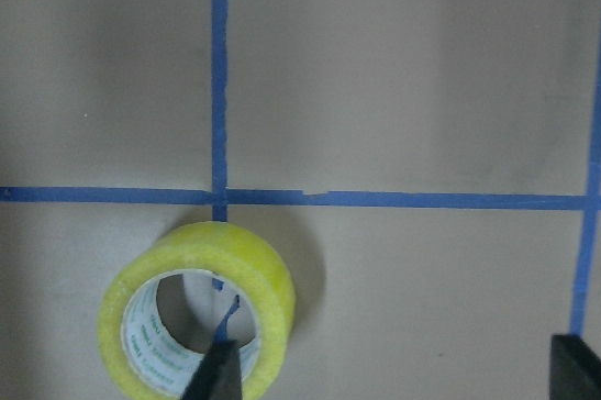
Question: The gripper tips — how far from the tape in centimeters?
Answer: About 21.6 cm from the tape.

